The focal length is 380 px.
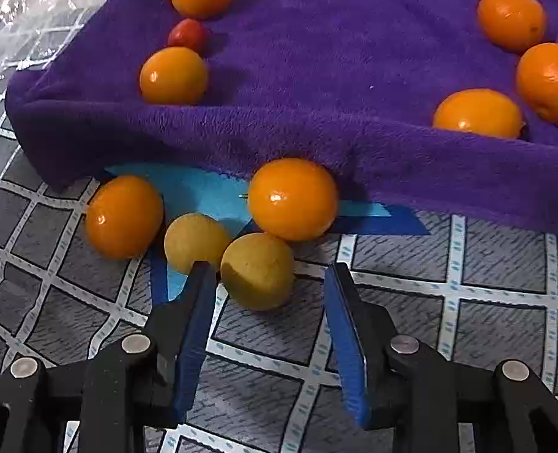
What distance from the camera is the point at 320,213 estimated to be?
0.426ft

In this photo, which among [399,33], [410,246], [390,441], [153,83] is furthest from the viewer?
[399,33]

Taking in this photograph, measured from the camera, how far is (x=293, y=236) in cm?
13.4

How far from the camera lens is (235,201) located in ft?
0.521

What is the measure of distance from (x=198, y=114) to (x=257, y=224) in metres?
0.048

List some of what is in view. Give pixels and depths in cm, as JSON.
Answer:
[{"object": "small red fruit", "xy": [188, 35], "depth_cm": 19.0}, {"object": "purple towel", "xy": [353, 54], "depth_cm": 18.3}]

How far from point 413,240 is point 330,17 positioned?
0.146 metres

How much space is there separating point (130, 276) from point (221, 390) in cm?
6.4

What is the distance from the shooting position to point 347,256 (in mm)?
143

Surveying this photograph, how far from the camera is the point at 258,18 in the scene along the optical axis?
8.37 inches

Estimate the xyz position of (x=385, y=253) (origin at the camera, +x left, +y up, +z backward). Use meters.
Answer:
(-0.041, -0.011, -0.140)

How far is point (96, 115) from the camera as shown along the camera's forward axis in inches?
5.91

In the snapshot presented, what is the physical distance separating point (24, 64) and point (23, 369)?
0.313 meters

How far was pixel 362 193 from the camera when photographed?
0.475 ft

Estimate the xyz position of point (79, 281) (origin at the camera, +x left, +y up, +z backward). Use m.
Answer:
(0.090, -0.027, -0.154)

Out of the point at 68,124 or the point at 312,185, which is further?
the point at 68,124

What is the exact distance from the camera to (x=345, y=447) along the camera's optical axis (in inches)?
4.28

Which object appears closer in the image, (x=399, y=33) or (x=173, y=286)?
(x=173, y=286)
